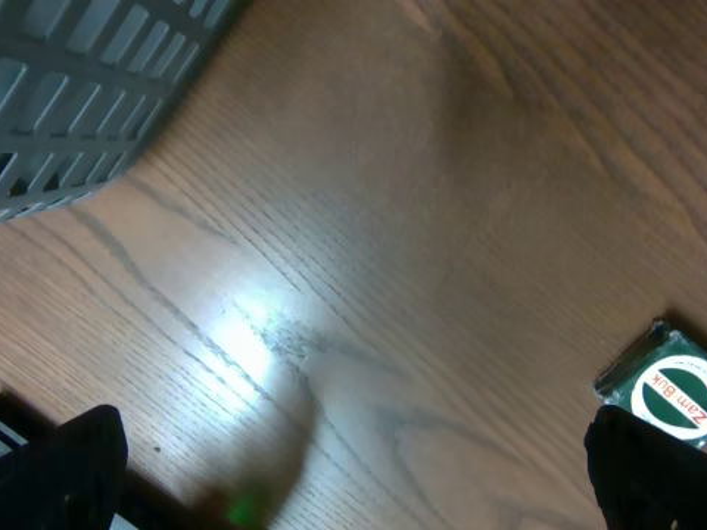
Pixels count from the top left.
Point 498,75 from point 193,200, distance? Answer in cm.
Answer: I get 21.1 centimetres.
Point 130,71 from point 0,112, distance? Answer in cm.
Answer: I get 7.2 centimetres.
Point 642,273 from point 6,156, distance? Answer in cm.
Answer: I get 34.8 centimetres.
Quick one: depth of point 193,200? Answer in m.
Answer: It's 0.320 metres away.
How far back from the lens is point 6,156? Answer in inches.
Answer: 7.4 inches, roughly.
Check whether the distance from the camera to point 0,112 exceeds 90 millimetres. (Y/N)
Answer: Y
